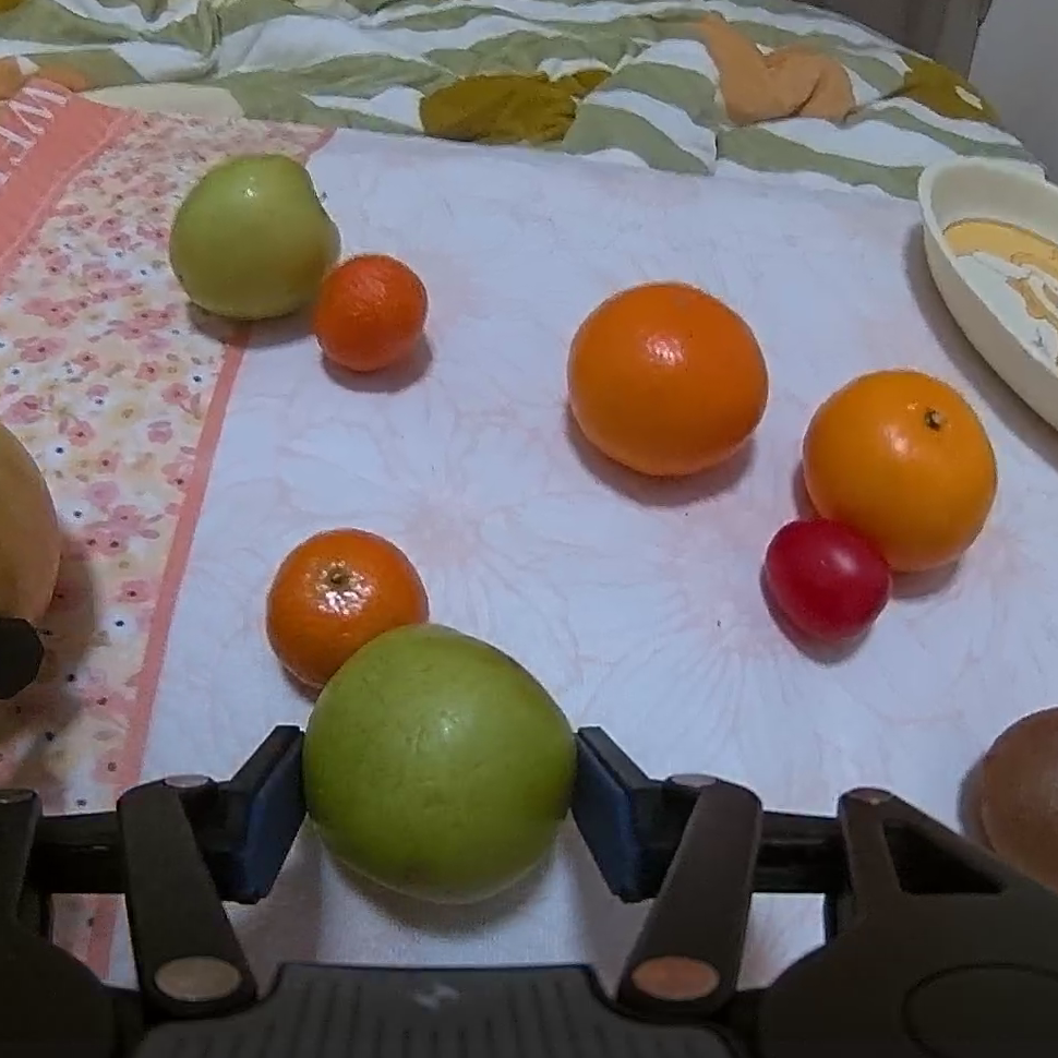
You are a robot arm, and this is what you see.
Seen from the camera, the smooth round green apple at (x=436, y=758) lies at a depth of 12 centimeters.
The breadth of the smooth round green apple at (x=436, y=758) is about 4 centimeters.
